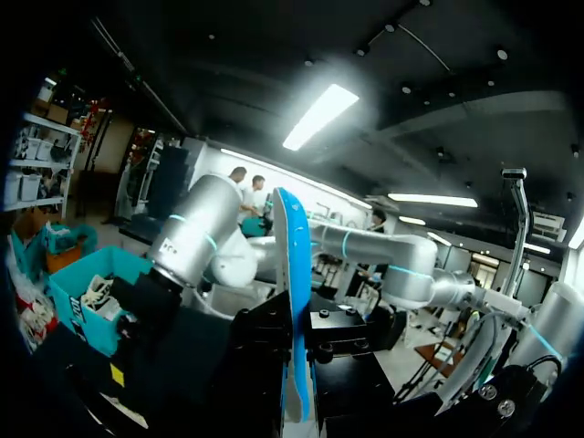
Comparing the insole at <294, 302> with the point at <255, 113>, the nearer to the camera is the insole at <294, 302>.
The camera's distance to the point at <410, 179> comes out to 3.52 metres.
In the real scene, the insole at <294, 302> and the point at <311, 161> are separated by 4.37 metres, point to point.
